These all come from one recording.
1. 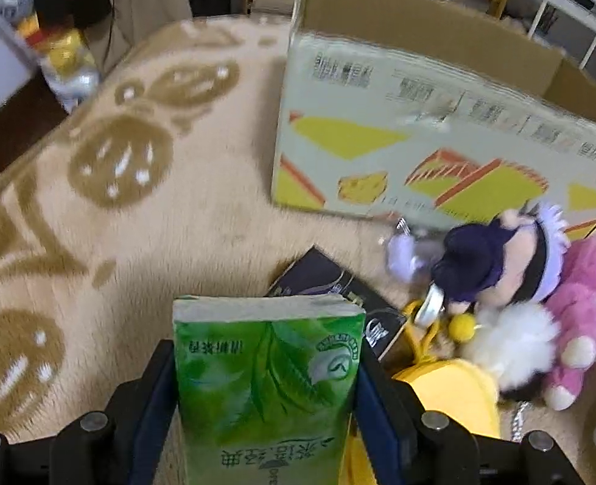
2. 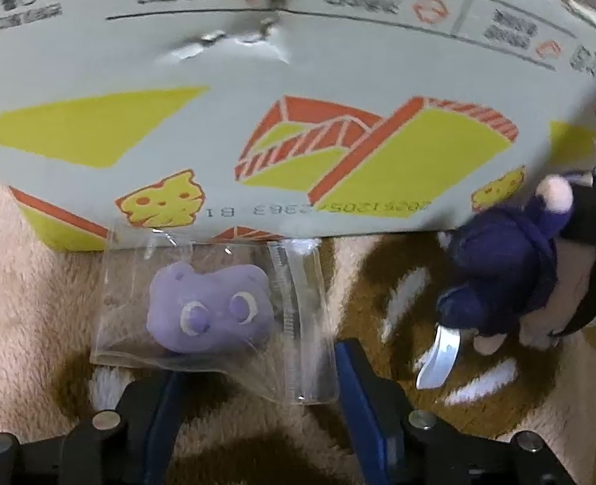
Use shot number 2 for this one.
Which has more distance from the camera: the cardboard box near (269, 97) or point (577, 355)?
point (577, 355)

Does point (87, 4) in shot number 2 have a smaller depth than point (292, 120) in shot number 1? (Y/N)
Y

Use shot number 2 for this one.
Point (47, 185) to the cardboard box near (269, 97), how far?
5.4 inches

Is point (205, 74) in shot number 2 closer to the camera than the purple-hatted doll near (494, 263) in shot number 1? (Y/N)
Y

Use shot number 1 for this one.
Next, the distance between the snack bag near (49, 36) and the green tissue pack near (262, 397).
39.4 inches

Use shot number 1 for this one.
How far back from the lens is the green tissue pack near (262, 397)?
3.7 inches

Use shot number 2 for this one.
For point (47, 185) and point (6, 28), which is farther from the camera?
point (47, 185)

